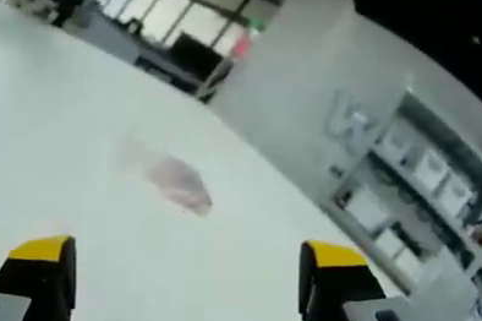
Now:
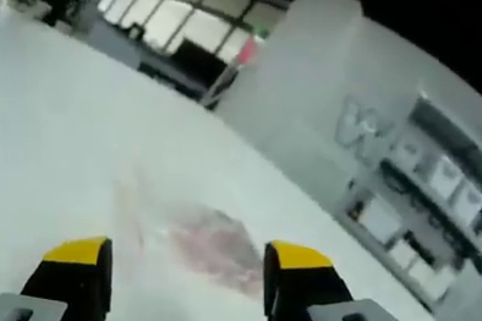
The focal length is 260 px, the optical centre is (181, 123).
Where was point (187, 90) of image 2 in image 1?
[183, 82]
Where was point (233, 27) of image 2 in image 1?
[229, 21]
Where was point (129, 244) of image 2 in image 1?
[118, 171]
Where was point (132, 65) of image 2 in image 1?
[129, 60]
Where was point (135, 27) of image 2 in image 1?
[133, 22]
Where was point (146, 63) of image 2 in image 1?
[143, 56]
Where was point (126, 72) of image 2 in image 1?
[123, 67]
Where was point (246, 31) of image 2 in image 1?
[242, 25]
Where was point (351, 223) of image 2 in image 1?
[339, 212]
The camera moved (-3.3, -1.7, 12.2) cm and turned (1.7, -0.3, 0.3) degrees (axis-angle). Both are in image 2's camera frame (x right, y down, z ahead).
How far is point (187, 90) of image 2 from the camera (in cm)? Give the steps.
Match in image 1: (183, 82)
Lens distortion: small
Corrected for the turn = (183, 82) rotated by (-1.7, 0.3, -0.3) degrees = (184, 90)
Parallax in x = 184 − 187 = -3 px, too small to triangulate
Depth by eye ≈ 272.1 cm
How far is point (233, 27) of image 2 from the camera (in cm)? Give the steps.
Match in image 1: (229, 21)
Lens distortion: too large to triangulate
Depth by eye ≈ 382.9 cm
